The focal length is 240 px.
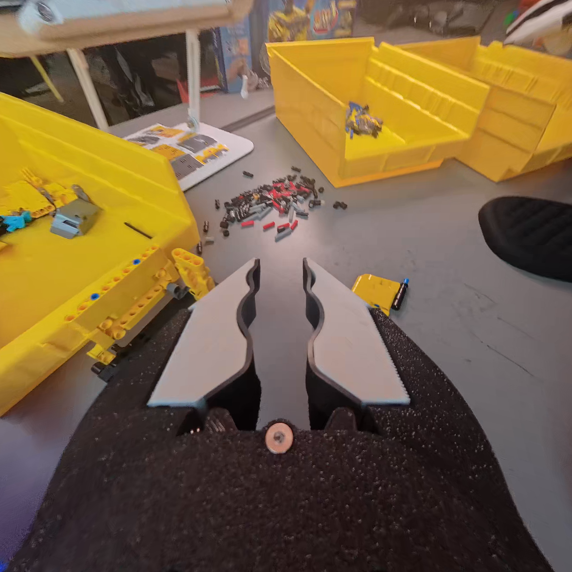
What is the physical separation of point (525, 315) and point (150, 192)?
1.224 ft

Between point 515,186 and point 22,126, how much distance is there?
2.107 ft

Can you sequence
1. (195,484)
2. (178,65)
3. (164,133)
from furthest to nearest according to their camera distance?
1. (178,65)
2. (164,133)
3. (195,484)

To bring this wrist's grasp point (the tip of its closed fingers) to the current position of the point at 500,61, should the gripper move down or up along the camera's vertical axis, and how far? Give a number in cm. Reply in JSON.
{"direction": "up", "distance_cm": 40.8}

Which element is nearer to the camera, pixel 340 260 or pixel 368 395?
pixel 368 395

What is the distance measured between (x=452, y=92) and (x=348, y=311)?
1.439ft

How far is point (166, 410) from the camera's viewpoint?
0.201 feet

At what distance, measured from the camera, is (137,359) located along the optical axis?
0.074m

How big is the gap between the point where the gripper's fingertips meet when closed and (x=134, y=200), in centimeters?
19.2

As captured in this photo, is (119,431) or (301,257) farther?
(301,257)

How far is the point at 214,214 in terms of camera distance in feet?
1.006

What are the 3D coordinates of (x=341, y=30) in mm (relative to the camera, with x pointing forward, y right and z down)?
(548, 128, -584)

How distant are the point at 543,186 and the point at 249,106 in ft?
1.790

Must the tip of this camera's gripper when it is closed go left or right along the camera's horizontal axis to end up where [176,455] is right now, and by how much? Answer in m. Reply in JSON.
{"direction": "left", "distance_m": 0.023}

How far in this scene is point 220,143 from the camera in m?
0.395

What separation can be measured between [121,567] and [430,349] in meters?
0.229

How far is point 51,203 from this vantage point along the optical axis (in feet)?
0.933

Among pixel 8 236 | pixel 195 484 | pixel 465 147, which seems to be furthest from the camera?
pixel 465 147

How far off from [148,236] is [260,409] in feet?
0.734

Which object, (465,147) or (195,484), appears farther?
(465,147)

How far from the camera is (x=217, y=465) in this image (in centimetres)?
4.8

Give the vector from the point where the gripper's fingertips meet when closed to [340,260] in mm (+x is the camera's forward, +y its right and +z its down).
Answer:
(114, 60, -14)

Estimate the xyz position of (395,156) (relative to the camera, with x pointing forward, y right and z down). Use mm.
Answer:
(315, 144, -170)

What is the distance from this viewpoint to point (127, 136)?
0.419 metres

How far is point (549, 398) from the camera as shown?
18.7cm

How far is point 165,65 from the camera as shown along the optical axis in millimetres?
1933

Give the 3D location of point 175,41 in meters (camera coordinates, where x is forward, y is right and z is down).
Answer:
(1.778, -0.822, -1.811)
